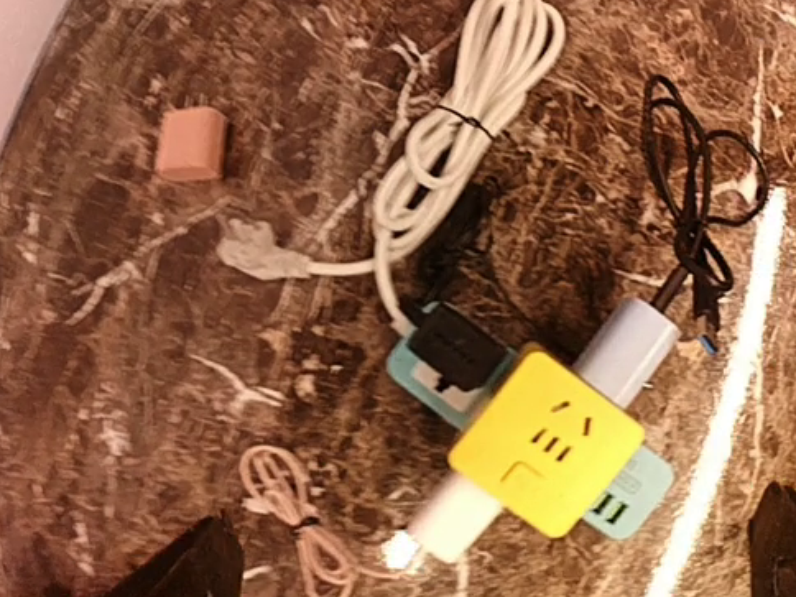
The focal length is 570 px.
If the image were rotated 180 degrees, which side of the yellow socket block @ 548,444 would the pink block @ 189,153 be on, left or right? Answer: right
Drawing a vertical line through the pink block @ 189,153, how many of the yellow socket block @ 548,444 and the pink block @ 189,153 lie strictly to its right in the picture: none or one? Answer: one
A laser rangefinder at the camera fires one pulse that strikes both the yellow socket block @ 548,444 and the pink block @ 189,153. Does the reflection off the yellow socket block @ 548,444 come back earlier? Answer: yes
